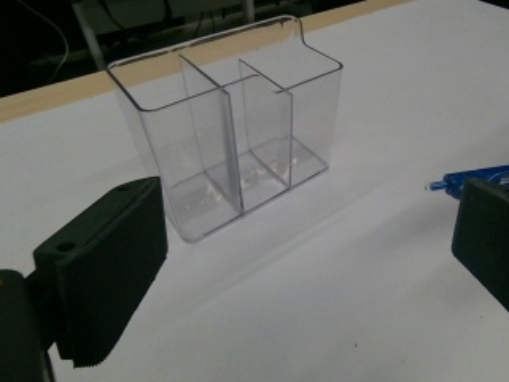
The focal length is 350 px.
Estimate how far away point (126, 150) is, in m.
0.291
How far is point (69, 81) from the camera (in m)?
0.408
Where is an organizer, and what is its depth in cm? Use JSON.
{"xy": [228, 96], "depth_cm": 16.9}
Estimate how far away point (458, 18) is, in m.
0.505
